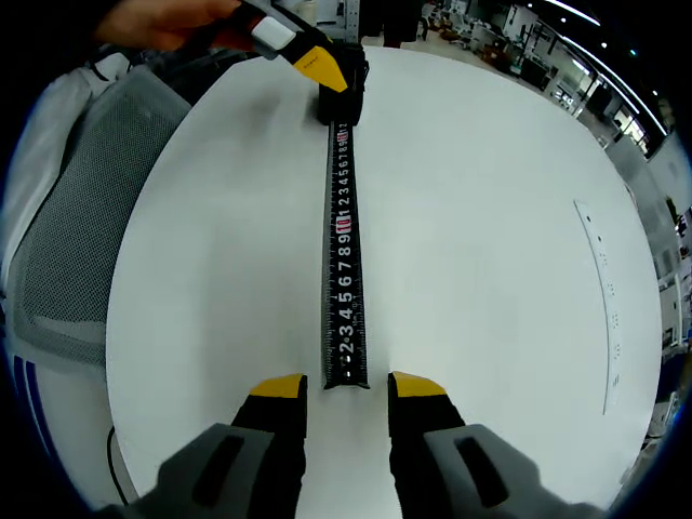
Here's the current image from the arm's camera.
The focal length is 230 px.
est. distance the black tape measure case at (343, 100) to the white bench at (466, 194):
14.7 centimetres
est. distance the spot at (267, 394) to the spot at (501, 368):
15.9 centimetres
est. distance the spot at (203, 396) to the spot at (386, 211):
20.0 centimetres
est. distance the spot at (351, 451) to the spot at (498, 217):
22.4 centimetres
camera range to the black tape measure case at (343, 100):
17.7 centimetres
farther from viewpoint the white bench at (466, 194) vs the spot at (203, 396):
The white bench at (466, 194)
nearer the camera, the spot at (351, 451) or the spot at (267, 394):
The spot at (267, 394)
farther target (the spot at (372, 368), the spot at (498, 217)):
The spot at (498, 217)
